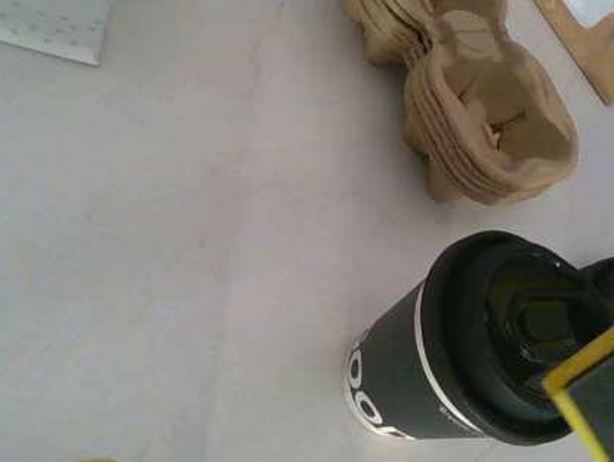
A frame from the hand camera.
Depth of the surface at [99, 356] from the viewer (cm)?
27.2 cm.
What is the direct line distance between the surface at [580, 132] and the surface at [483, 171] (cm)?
21.6 cm.
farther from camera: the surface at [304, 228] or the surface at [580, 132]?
The surface at [580, 132].
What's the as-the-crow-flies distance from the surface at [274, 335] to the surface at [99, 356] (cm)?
8.5 cm.
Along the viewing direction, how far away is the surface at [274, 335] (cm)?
30.7 cm.
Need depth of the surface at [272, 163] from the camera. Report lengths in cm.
35.1 cm.
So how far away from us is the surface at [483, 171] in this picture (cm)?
32.5 cm.
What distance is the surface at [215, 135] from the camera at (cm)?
34.4 cm.
